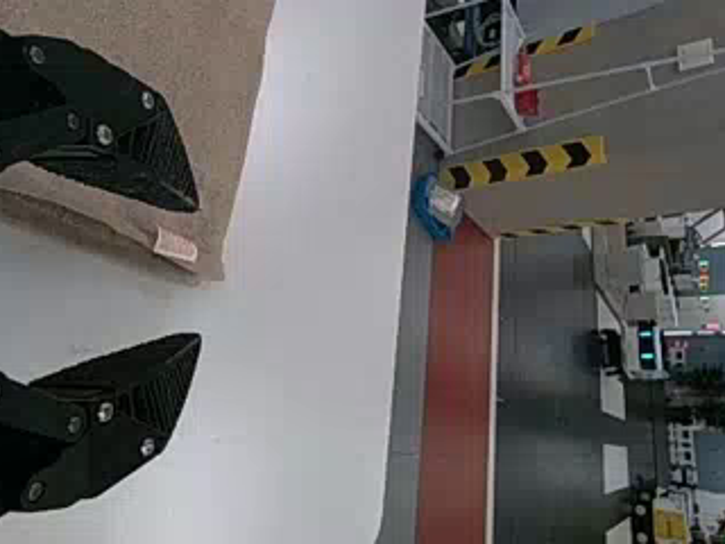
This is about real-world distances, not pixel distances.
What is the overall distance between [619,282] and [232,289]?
751.7 centimetres

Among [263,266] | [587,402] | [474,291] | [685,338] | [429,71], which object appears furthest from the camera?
[685,338]

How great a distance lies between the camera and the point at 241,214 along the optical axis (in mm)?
373

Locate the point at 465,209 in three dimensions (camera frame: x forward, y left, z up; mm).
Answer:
(2807, -591, 357)

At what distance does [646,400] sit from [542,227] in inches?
337.44

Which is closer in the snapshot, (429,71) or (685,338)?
(429,71)

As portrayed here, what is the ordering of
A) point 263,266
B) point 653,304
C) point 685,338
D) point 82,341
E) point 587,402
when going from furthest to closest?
point 685,338 → point 653,304 → point 587,402 → point 263,266 → point 82,341

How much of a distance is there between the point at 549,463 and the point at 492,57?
3.067m

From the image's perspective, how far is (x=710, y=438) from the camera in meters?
10.695

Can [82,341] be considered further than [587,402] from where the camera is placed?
No

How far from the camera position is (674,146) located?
2.023m

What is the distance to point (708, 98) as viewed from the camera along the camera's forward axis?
1926 mm

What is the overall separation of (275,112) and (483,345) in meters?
2.713

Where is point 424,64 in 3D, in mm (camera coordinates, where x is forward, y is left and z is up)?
(2392, -305, 1015)

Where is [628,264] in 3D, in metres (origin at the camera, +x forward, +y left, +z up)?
(6.790, -3.731, 0.111)

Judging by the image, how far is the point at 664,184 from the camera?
2.309 metres

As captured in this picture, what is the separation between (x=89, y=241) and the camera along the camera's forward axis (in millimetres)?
279

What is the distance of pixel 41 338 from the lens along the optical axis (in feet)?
0.831

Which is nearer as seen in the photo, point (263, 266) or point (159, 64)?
point (159, 64)

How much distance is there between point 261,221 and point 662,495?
990.3cm

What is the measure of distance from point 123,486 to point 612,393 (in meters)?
7.479

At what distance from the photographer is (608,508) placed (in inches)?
227.17

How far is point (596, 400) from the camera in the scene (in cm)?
577.1
